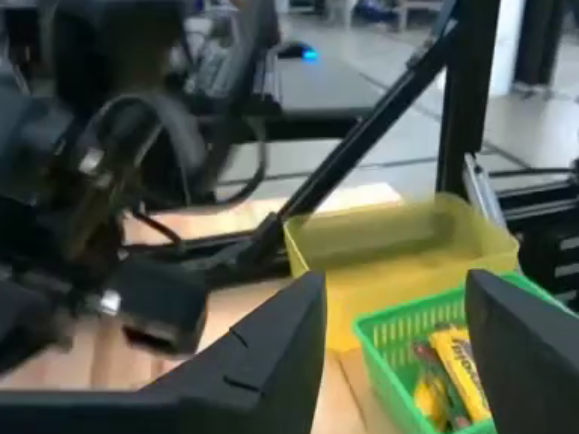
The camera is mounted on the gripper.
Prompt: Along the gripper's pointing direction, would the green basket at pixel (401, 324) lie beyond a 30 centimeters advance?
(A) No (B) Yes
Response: (A)

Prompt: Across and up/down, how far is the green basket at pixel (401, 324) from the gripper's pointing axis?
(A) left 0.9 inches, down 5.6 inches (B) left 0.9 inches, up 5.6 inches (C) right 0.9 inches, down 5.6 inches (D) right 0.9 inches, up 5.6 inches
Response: (C)

